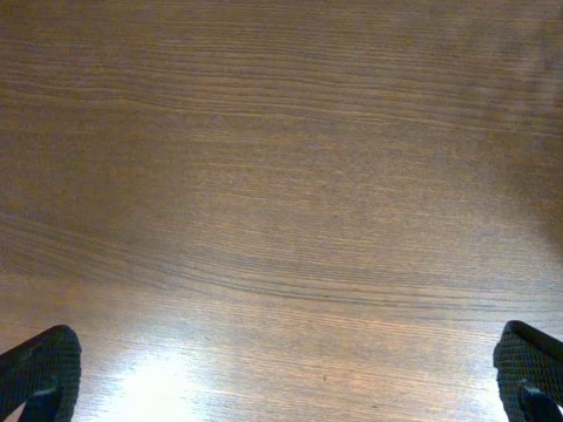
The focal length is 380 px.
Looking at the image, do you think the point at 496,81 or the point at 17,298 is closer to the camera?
the point at 496,81

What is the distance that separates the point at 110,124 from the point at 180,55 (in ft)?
0.30

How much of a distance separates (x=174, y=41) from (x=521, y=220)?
34.0 cm

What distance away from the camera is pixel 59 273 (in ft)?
1.29

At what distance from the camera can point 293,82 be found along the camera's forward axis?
32.9 cm

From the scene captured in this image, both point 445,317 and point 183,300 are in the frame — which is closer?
point 445,317

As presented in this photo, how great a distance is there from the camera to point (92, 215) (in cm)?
38.0

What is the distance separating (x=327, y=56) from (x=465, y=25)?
0.373ft

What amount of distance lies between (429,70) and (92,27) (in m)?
0.30

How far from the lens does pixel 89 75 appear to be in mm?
361

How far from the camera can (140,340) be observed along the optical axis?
15.35 inches

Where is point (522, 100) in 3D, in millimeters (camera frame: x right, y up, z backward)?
(198, 91, -298)

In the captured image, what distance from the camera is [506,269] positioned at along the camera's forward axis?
0.32 metres

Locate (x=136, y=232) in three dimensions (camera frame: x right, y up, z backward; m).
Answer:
(-0.138, -0.021, -0.374)

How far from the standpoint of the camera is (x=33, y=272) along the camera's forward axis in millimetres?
400

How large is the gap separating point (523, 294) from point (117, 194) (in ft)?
1.25

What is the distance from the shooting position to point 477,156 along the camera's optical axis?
1.018ft

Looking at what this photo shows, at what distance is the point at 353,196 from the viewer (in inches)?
13.12

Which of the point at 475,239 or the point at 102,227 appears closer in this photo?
the point at 475,239

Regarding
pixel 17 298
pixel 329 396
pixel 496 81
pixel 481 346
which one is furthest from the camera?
pixel 17 298

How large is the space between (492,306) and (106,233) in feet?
1.20

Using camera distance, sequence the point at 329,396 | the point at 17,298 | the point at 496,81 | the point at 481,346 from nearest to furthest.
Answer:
the point at 496,81
the point at 481,346
the point at 329,396
the point at 17,298

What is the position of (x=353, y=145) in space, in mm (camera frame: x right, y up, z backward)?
(63, 56, -327)
